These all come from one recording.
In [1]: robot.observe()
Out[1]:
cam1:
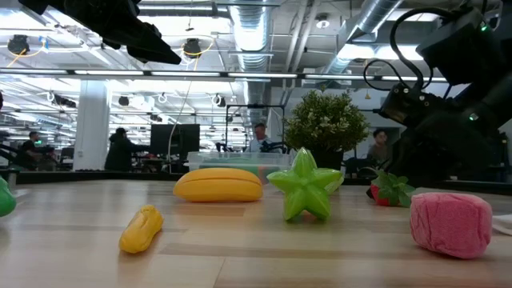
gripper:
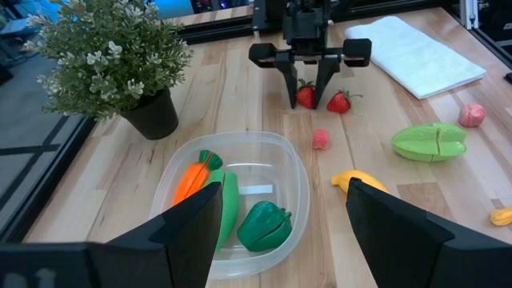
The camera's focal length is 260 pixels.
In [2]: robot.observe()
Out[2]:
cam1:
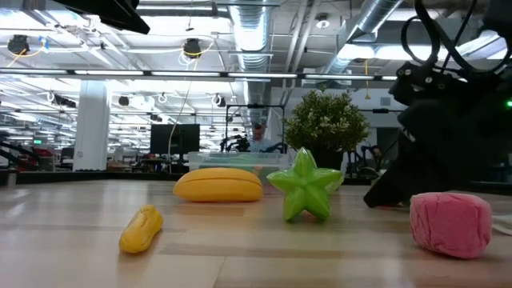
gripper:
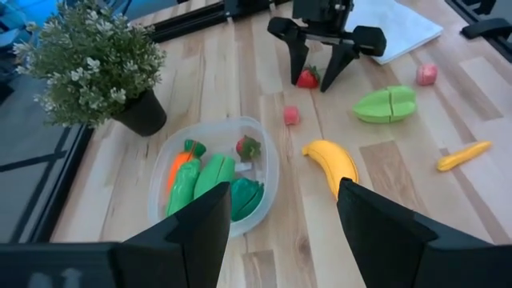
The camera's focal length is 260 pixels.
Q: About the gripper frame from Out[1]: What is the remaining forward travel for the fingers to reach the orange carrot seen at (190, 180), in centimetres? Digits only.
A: 18.4
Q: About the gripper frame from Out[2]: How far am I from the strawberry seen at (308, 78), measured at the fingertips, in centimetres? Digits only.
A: 34.7
